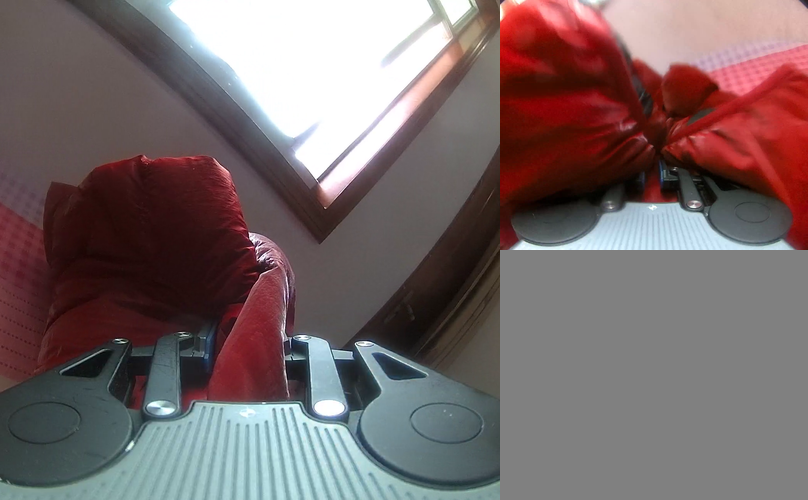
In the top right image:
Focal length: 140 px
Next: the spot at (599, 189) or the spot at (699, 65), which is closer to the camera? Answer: spot at (599, 189)
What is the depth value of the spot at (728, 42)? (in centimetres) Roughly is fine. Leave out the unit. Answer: 30
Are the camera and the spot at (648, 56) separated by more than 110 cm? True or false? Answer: false
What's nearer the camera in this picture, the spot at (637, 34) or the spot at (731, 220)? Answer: spot at (731, 220)
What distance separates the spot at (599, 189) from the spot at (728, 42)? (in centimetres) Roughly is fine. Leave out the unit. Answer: 42
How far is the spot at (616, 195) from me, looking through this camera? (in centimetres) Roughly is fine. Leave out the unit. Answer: 6
